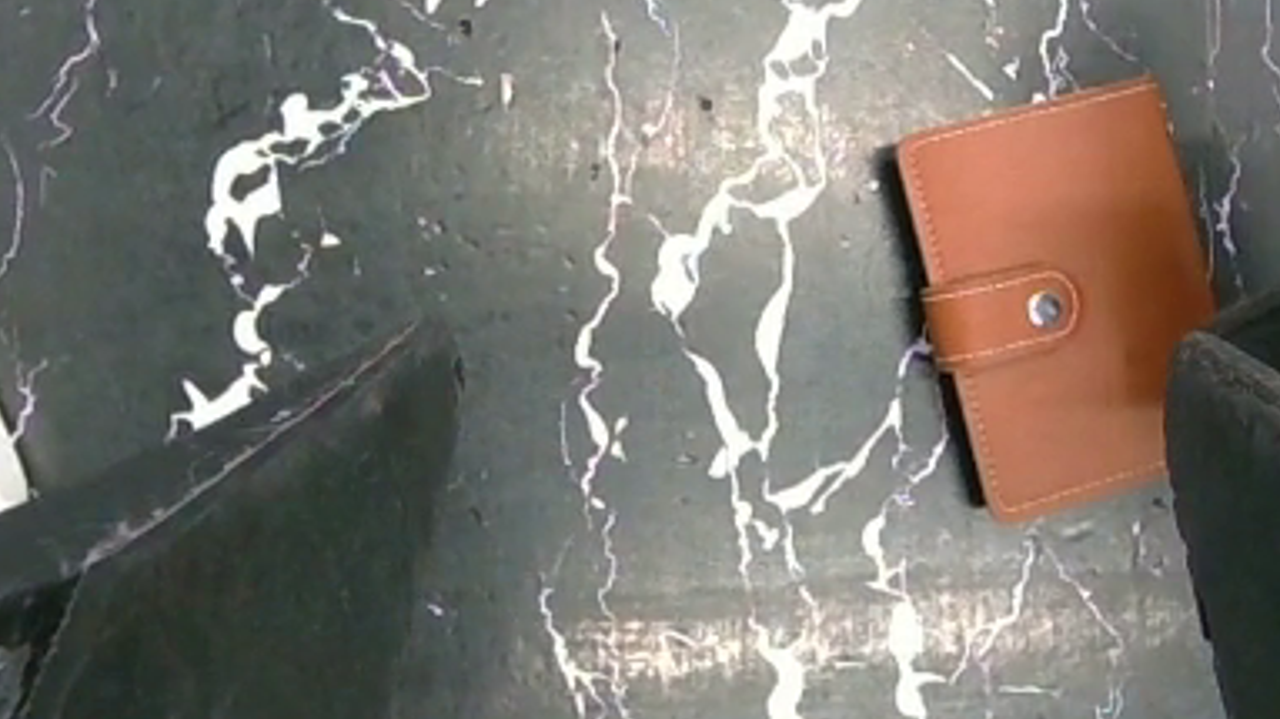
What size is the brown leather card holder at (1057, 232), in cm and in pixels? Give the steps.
Real span ≈ 10.3 cm
Opposite edges: (1019, 111), (1116, 490)
Span in the image = sqrt((1116 - 1019)^2 + (490 - 111)^2) = 391 px
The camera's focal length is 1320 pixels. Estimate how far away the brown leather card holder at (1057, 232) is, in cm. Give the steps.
Depth = focal length * real span / span in the image = 1320 * 10.3 / 391 = 34.8 cm
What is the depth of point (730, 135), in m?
0.34
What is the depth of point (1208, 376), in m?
0.14
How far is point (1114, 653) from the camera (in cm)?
35.3
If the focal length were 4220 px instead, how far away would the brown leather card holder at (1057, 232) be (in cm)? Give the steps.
Depth = focal length * real span / span in the image = 4220 * 10.3 / 391 = 111.2 cm
